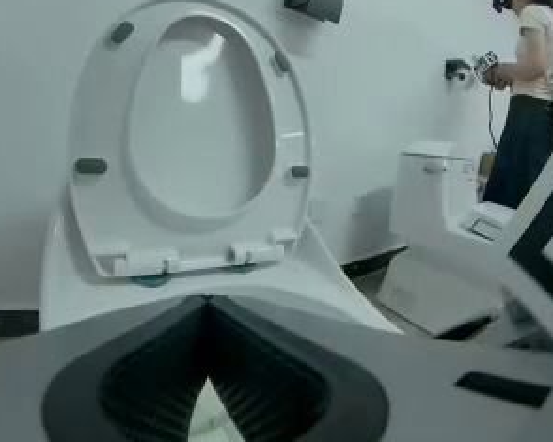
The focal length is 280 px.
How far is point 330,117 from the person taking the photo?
3.059 feet

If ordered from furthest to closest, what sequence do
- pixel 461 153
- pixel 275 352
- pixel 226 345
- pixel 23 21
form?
pixel 461 153, pixel 23 21, pixel 226 345, pixel 275 352

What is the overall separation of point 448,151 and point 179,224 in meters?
0.926

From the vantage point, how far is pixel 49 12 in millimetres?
376

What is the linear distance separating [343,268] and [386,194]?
37.1 centimetres

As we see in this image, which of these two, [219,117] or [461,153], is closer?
[219,117]

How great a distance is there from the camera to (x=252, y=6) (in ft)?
2.101

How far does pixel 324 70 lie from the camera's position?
2.803 feet

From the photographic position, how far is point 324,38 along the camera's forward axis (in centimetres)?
81.3

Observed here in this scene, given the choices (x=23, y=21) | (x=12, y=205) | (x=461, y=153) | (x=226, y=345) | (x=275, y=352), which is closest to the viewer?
(x=275, y=352)

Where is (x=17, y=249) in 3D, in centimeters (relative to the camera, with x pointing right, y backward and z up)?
(-60.8, -52.1, -10.2)

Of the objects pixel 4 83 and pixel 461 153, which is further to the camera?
pixel 461 153

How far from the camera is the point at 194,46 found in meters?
0.353

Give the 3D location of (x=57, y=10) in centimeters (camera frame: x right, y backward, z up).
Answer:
(-46.2, -38.4, 44.4)

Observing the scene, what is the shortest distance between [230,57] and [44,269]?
39.1 cm

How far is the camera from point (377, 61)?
3.242 ft

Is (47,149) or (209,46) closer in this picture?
(209,46)

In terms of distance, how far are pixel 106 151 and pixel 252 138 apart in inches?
8.86

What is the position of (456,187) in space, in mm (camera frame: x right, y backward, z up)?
(641, -968, 96)

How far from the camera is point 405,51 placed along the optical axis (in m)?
1.078

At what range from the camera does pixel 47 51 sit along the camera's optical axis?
0.410 m

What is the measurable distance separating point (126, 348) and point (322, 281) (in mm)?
410

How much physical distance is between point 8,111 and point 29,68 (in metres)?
0.108
